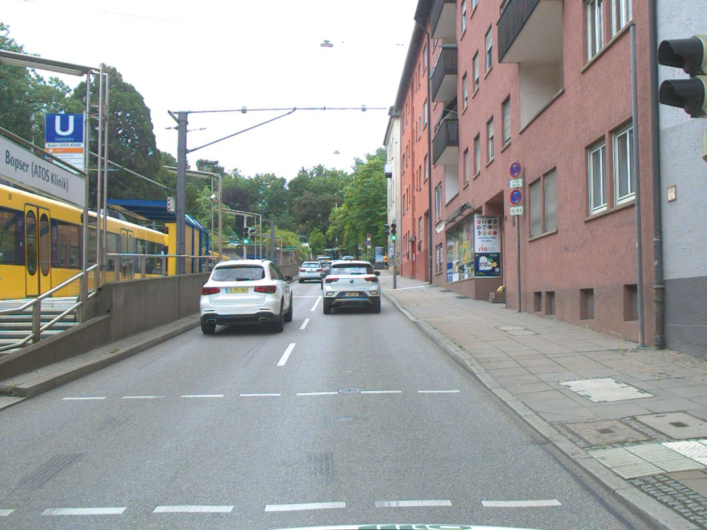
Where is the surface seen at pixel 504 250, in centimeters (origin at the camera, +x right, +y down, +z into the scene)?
(494, -46, 2312)

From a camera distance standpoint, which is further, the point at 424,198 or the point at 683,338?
the point at 424,198

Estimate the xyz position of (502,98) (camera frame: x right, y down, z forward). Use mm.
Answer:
(4385, -4665, 20821)

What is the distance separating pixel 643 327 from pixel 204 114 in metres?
13.5

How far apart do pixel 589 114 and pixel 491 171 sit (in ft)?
29.0

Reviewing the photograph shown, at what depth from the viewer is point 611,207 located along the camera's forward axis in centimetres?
1232

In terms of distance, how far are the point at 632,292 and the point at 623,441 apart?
615 centimetres

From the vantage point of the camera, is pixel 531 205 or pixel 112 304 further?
pixel 531 205

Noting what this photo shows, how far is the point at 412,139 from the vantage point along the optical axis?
155ft

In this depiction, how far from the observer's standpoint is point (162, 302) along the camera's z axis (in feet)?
55.1

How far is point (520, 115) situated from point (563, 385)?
11.5m

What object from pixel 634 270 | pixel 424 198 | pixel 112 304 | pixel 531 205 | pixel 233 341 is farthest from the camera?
pixel 424 198

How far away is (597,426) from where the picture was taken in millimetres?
6475

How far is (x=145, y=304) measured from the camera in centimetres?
1525

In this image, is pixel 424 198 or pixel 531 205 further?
pixel 424 198

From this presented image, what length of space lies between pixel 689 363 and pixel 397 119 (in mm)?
53109

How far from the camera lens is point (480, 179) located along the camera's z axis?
78.5ft

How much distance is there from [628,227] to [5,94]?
4543cm

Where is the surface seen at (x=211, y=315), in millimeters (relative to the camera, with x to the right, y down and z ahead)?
(-2975, 1001, 15120)

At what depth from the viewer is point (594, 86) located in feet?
43.2

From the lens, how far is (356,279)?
20.8 meters

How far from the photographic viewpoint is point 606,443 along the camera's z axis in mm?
5957

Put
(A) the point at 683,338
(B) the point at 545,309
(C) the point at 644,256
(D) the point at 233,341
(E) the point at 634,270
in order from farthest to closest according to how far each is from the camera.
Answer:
(B) the point at 545,309, (D) the point at 233,341, (E) the point at 634,270, (C) the point at 644,256, (A) the point at 683,338
